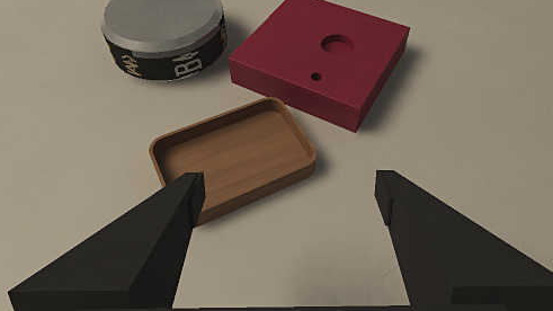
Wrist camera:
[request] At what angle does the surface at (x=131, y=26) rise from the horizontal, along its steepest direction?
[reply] about 0 degrees
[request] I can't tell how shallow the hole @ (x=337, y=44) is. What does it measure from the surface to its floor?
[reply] about 7 millimeters
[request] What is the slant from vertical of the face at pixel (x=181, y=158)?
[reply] about 90 degrees
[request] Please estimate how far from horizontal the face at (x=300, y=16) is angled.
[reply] about 0 degrees
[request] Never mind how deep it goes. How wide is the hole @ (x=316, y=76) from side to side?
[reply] about 7 millimeters
